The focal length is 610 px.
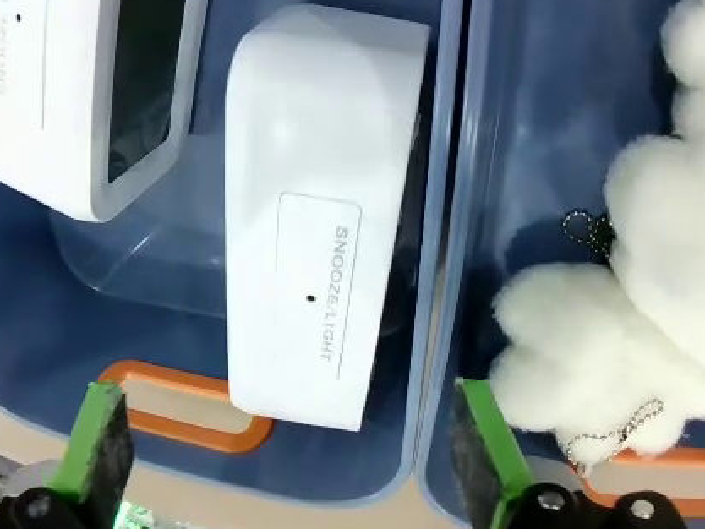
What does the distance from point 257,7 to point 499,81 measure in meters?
0.09

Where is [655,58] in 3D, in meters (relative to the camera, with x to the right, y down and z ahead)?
(0.102, -0.068, 0.180)

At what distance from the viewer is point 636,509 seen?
0.10 metres

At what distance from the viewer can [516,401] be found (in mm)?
210

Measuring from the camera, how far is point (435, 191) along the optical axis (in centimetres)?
13.1

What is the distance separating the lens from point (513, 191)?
21.8 centimetres

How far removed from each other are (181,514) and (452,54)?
0.43 meters

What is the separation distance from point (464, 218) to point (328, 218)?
0.127 ft

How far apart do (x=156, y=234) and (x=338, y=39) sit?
16.0 centimetres

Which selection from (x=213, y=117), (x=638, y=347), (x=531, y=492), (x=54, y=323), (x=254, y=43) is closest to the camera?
(x=531, y=492)

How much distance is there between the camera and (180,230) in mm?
269

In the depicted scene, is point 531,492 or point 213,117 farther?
point 213,117

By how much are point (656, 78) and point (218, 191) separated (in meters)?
0.18

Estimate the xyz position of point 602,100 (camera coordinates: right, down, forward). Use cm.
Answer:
(8.6, -5.5, 19.2)

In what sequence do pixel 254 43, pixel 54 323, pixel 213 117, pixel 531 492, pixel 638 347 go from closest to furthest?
pixel 531 492
pixel 254 43
pixel 638 347
pixel 213 117
pixel 54 323

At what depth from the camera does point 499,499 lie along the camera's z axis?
0.341 ft

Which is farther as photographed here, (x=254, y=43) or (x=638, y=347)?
(x=638, y=347)

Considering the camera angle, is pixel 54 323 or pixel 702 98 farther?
pixel 54 323

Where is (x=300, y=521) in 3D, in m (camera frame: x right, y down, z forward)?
(-0.036, 0.181, 0.403)

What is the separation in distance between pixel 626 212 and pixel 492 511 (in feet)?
0.33

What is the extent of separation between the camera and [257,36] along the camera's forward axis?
0.471 ft

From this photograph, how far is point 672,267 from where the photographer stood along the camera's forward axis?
0.524 feet

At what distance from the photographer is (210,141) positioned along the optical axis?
0.24 metres
